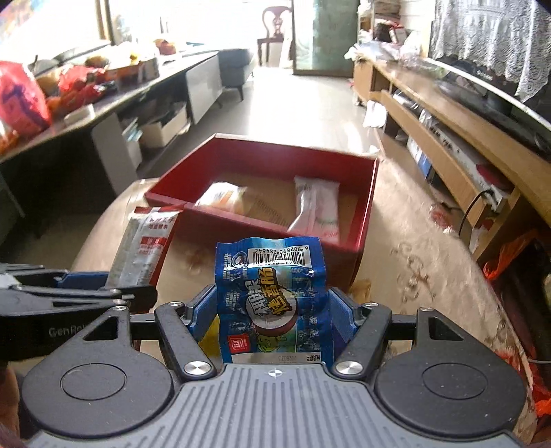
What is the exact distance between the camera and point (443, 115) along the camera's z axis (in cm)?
40.0

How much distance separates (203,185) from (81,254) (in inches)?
9.51

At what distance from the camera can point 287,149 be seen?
14.92 inches

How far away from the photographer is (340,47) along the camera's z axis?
6.910 feet

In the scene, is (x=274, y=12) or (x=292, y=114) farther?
(x=274, y=12)

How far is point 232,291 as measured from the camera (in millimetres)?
130

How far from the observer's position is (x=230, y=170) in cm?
44.0

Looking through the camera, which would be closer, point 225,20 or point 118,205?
point 118,205

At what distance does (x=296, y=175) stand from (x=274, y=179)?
5.1 centimetres

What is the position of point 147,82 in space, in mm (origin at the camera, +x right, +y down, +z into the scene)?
(-455, -538, 721)

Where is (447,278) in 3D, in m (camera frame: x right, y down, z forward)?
(0.218, 0.058, 0.269)

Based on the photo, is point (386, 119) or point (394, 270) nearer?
point (394, 270)

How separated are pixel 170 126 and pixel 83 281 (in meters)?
0.900

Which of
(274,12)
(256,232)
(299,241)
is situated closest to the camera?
(299,241)

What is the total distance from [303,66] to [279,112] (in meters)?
1.307

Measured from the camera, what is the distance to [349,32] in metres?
1.976

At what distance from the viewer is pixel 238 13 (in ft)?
8.242

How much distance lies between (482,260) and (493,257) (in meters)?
0.026

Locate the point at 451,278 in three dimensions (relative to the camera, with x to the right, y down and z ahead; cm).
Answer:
(22.5, 5.8, 26.8)

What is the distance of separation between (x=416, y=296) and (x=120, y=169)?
69.6 centimetres

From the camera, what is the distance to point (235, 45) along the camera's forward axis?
4.702 feet

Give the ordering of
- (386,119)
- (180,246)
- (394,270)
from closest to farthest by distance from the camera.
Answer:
(394,270), (180,246), (386,119)

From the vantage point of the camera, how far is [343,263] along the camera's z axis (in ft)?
0.792
